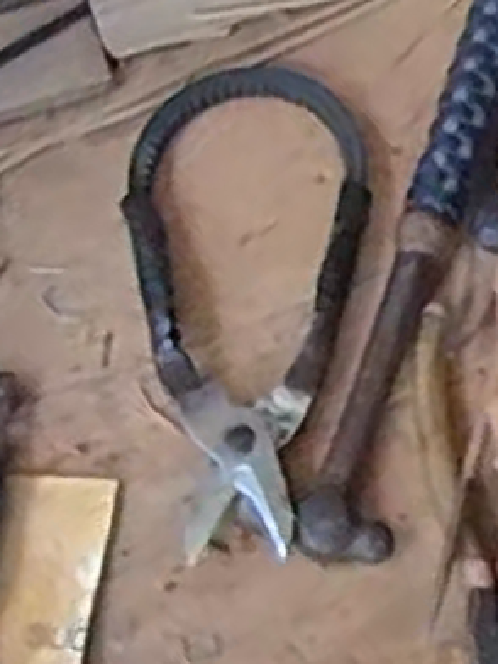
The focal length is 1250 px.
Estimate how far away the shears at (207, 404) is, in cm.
49.3
